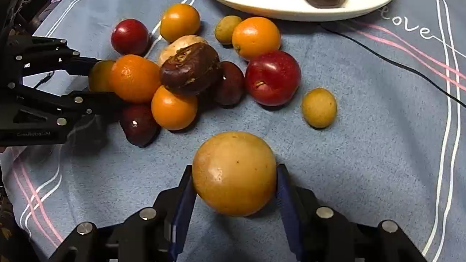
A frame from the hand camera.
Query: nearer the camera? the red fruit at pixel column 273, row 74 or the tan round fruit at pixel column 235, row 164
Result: the tan round fruit
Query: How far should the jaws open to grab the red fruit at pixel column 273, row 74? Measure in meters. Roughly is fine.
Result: approximately 0.04 m
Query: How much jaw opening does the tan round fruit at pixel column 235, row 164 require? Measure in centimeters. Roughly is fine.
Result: approximately 4 cm
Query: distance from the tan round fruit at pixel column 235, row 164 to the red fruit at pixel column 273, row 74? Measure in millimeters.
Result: approximately 67 mm
